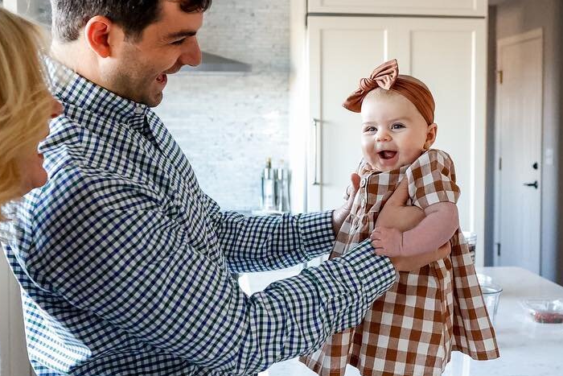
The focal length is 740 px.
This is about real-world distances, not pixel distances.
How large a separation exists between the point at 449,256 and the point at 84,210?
582mm

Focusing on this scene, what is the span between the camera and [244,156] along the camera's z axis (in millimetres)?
4308

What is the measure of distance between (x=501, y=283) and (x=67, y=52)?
1815 mm

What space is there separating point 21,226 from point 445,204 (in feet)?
1.93

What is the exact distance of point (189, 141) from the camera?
4.28m

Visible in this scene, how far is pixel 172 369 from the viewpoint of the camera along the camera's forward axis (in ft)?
3.34

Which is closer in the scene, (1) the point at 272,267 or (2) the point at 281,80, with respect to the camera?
(1) the point at 272,267

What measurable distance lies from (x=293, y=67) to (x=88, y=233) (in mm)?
3387

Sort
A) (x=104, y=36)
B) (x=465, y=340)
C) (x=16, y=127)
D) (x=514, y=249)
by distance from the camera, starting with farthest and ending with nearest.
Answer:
(x=514, y=249), (x=465, y=340), (x=104, y=36), (x=16, y=127)

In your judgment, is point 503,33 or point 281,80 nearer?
point 281,80

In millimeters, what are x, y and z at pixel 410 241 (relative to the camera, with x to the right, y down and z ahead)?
(186, 77, 1062)

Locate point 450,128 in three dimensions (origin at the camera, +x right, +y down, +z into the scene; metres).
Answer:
(0.90, -0.32, 3.86)

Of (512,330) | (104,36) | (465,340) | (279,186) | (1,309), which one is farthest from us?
(279,186)

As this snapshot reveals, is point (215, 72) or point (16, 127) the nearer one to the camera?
point (16, 127)

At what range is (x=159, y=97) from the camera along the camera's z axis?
112 cm

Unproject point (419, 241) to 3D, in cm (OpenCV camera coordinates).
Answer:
(20, 8, 106)

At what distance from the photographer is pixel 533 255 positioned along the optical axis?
570 cm

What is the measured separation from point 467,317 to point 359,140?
8.76ft

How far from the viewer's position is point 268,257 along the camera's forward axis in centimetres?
136

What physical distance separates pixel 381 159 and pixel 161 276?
46 cm

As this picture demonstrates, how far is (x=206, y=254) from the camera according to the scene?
106cm

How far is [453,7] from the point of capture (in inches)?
148

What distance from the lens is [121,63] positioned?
40.2 inches
